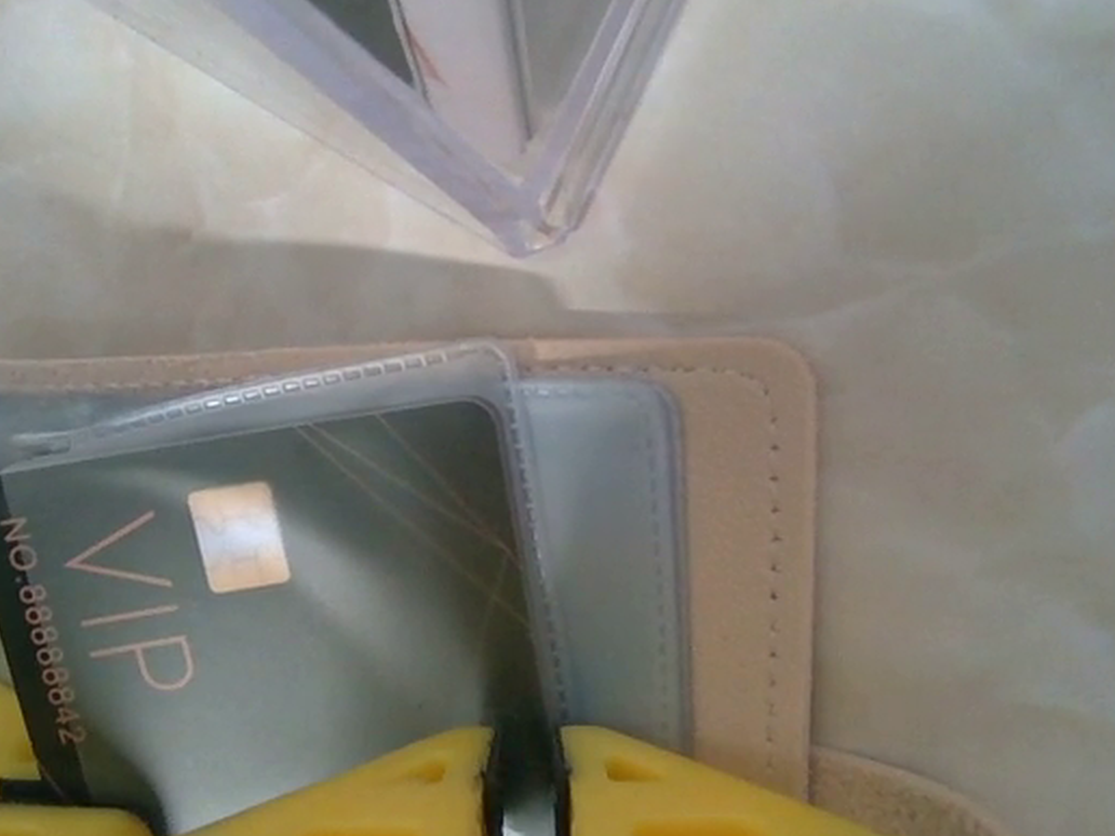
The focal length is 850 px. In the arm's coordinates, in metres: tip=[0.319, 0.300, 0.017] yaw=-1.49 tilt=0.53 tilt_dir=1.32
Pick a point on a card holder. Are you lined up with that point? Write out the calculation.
Card holder: pixel (753, 545)
Going straight down, the gripper lands at: (532, 765)
Offset right in the image ≈ 0.021 m
Offset up in the image ≈ 0.028 m
Image right, in the arm's axes = (cos(yaw), sin(yaw)) = (cos(-1.49), sin(-1.49)) = (0.081, -0.997)
Image up, in the arm's axes = (-sin(yaw), cos(yaw)) = (0.997, 0.081)
Move = offset right · image right + offset up · image up = 0.021 · (0.081, -0.997) + 0.028 · (0.997, 0.081) = (0.030, -0.019) m
Target = tip + move = (0.319, 0.300) + (0.030, -0.019) = (0.349, 0.281) m
Distance to move = √(0.030² + (-0.019)²) = 0.036 m
Lined up (within 0.02 m)? 0.036 ≥ 0.02, so no
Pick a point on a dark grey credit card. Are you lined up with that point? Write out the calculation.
Dark grey credit card: pixel (299, 610)
Going straight down, the gripper lands at: (532, 765)
Offset right in the image ≈ -0.024 m
Offset up in the image ≈ 0.017 m
Image right, in the arm's axes = (cos(yaw), sin(yaw)) = (cos(-1.49), sin(-1.49)) = (0.081, -0.997)
Image up, in the arm's axes = (-sin(yaw), cos(yaw)) = (0.997, 0.081)
Move = offset right · image right + offset up · image up = -0.024 · (0.081, -0.997) + 0.017 · (0.997, 0.081) = (0.015, 0.025) m
Target = tip + move = (0.319, 0.300) + (0.015, 0.025) = (0.334, 0.325) m
Distance to move = √(0.015² + 0.025²) = 0.029 m
Lined up (within 0.02 m)? 0.029 ≥ 0.02, so no
